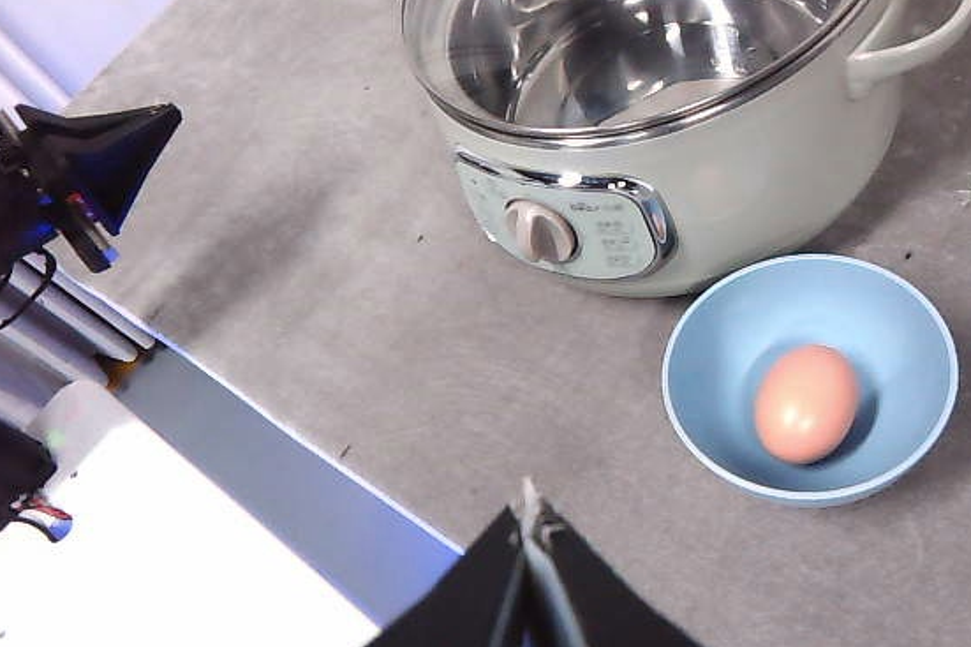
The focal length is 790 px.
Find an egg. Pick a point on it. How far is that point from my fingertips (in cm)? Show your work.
Where the fingertips would meet: pixel (529, 523), depth: about 13.4 cm
Egg: pixel (807, 397), depth: about 35.1 cm
Ahead = object depth - fingertip depth = 35.1 - 13.4 = 21.7 cm
Right of the fingertips: about 12.3 cm
Down from the fingertips: about -1.4 cm
Distance = sqrt(ahead^2 + right^2 + down^2) = sqrt(21.7^2 + 12.3^2 + (-1.4)^2) = 25.0 cm
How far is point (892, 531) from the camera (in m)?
0.351
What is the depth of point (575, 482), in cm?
41.1
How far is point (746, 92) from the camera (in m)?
0.319
